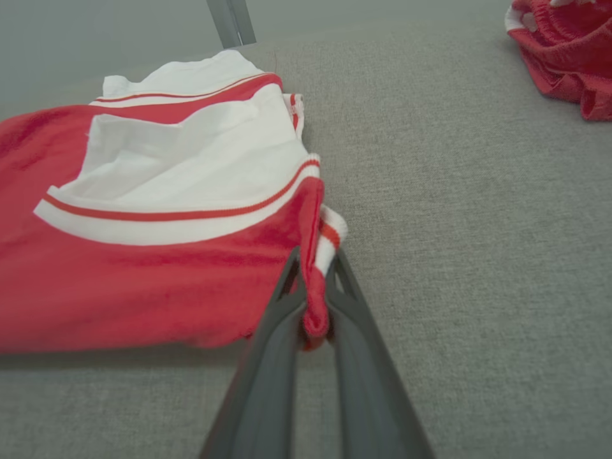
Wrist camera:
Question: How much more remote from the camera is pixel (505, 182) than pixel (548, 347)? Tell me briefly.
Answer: About 4 cm.

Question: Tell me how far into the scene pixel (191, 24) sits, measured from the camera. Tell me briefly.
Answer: 62 cm.

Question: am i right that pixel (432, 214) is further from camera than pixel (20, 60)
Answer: no

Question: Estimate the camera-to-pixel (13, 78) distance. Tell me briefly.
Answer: About 70 cm.

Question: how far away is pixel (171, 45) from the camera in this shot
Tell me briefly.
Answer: Close to 65 cm.

